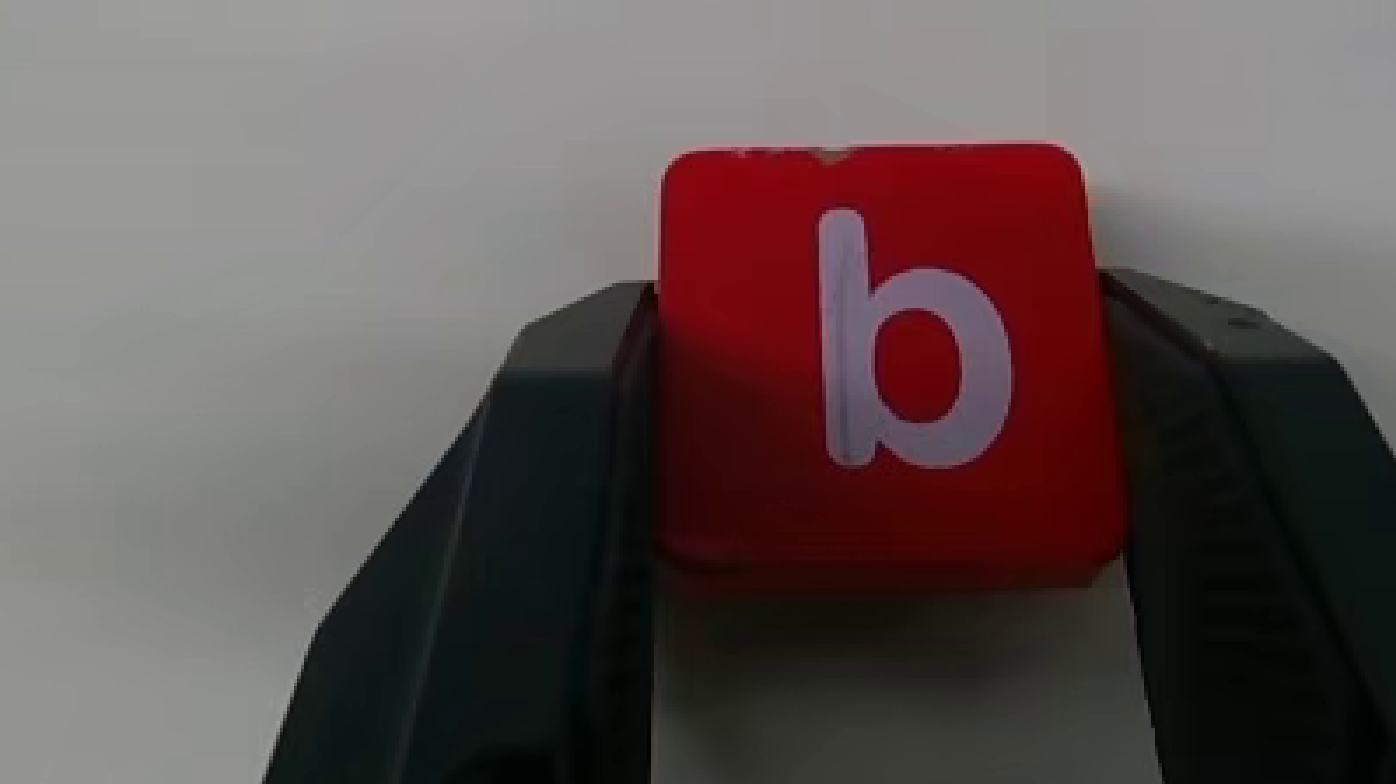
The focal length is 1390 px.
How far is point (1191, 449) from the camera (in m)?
0.078
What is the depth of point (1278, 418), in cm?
7.2
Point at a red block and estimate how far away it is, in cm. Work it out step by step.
Pixel: (886, 414)
Edge pixels: (892, 148), (892, 586)
Size in pixels = 586 - 148 = 438 px
Real size ~ 3.0 cm
Depth = focal length * real size / size in pixels = 1390 * 3.0 / 438 = 9.5 cm
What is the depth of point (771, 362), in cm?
9.3
